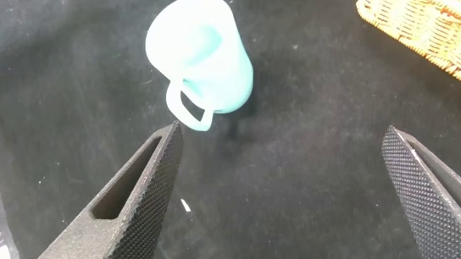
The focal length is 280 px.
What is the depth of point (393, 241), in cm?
22.4
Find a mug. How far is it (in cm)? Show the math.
Location: (194, 48)
Opposite edges: (165, 75), (242, 44)
Apparent size = √((242 − 165)² + (75 − 44)²) = 83 px
True size ≈ 7.3 cm
Depth = focal length × true size / apparent size = 280 × 7.3 / 83 = 24.6 cm
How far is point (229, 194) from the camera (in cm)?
27.1
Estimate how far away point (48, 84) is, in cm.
38.1
